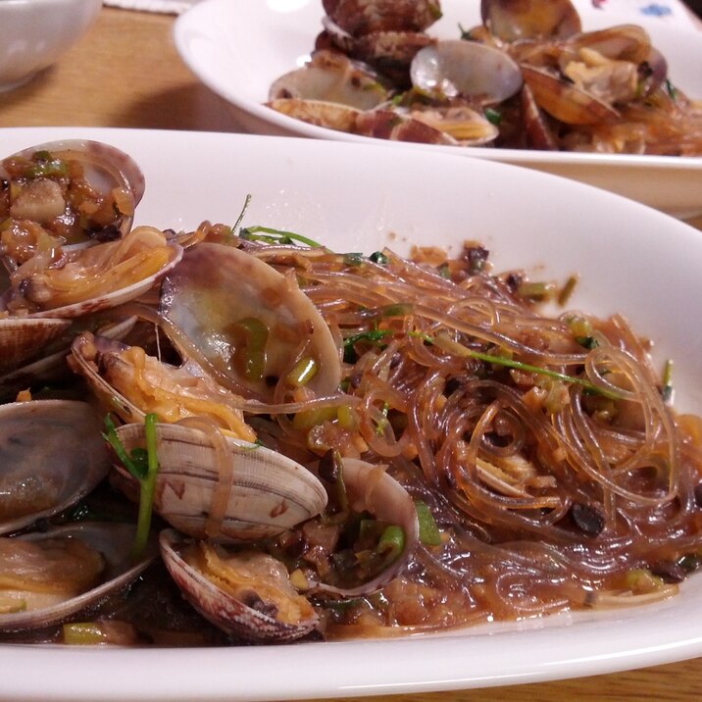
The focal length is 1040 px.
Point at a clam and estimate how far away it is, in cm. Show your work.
Location: (226, 484)
Opposite edges: (123, 443), (319, 512)
Apparent span = sqrt((319 - 123)^2 + (512 - 443)^2) = 208 px
True span: about 3.7 cm
Depth = focal length * true span / apparent span = 1040 * 3.7 / 208 = 18.5 cm
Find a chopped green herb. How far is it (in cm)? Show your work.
Location: (518, 365)
Opposite edges: (433, 341), (618, 396)
Apparent span = sqrt((618 - 433)^2 + (396 - 341)^2) = 193 px
True span: about 4.3 cm
Depth = focal length * true span / apparent span = 1040 * 4.3 / 193 = 23.2 cm
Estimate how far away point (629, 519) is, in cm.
22.9
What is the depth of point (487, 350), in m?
0.237
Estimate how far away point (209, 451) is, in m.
0.180
